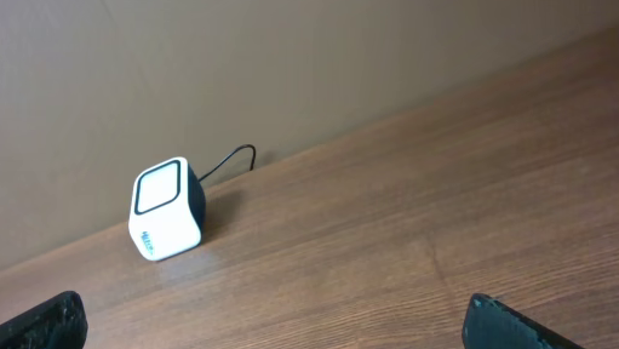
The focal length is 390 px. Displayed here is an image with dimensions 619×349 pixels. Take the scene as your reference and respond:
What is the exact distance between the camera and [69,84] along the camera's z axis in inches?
22.72

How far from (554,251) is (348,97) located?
38.6 centimetres

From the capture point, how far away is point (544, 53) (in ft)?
1.958

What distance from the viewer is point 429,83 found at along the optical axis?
2.052 feet

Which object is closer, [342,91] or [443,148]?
[443,148]

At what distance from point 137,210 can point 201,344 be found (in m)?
0.230

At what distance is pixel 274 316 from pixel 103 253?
15.03 inches

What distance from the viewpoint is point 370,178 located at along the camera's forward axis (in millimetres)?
487

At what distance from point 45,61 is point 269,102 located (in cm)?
34.8

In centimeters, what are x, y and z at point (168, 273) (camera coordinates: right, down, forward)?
(-17.5, 12.3, 47.8)

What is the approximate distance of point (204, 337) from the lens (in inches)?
14.22

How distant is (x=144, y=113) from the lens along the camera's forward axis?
60.9cm

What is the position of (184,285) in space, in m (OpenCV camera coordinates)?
(-0.144, 0.127, 0.443)

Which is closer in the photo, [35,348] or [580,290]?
[35,348]

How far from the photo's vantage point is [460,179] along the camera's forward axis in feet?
1.373

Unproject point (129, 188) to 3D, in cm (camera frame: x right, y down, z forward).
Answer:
(-31.8, 2.4, 66.7)

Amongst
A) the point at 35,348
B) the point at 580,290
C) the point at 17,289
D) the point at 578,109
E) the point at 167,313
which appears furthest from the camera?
the point at 17,289

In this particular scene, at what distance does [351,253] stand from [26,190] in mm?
605

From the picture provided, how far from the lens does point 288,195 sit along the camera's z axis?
52.9 cm

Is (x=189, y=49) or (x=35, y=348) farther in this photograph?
(x=189, y=49)

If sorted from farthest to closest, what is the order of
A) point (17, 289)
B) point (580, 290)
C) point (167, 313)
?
point (17, 289) > point (167, 313) > point (580, 290)

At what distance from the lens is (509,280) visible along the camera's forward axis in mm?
298

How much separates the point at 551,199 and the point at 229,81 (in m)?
0.444
